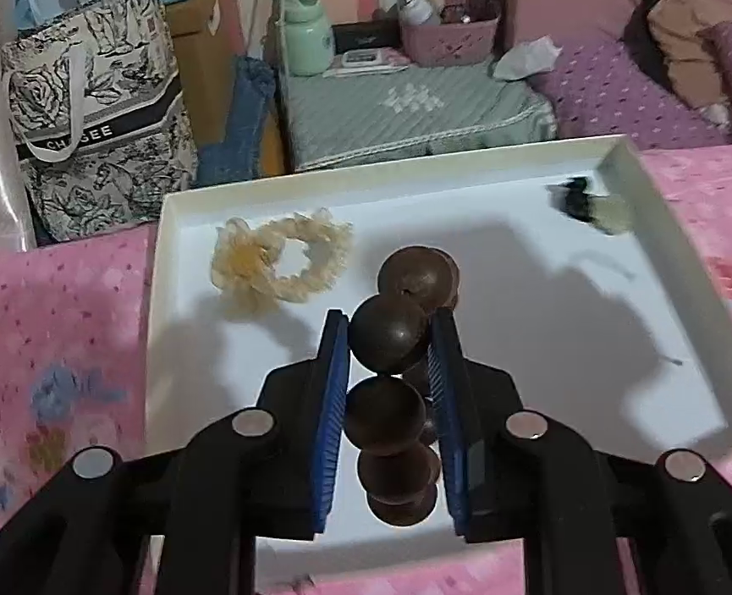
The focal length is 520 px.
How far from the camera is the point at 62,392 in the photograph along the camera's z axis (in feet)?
0.88

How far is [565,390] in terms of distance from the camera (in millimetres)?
278

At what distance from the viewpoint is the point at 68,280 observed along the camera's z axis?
1.060ft

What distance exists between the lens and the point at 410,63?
0.96 m

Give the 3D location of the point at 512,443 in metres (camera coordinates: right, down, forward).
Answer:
(0.021, 0.022, 0.074)

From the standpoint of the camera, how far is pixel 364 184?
33.8 centimetres

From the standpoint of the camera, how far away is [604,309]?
30.3cm

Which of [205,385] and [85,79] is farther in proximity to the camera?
[85,79]

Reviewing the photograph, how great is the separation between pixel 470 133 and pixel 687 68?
18.40 inches

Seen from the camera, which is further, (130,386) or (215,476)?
(130,386)

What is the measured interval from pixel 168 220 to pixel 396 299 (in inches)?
9.61

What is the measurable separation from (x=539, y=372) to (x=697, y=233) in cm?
17.0

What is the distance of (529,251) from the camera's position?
32.8 centimetres

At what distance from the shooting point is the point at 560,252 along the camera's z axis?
12.86 inches

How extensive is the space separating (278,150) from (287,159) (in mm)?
23

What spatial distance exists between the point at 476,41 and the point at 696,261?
794 mm

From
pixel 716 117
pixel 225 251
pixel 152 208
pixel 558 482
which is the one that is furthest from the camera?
pixel 716 117

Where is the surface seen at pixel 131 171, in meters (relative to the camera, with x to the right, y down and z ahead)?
(-0.325, -0.162, 0.656)

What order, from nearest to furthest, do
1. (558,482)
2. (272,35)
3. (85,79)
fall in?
(558,482) < (85,79) < (272,35)

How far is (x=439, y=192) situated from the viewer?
0.35m

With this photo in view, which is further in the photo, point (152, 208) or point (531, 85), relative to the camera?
point (531, 85)

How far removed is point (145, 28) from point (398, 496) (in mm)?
629

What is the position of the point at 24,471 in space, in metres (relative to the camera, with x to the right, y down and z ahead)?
(-0.196, 0.111, 0.246)
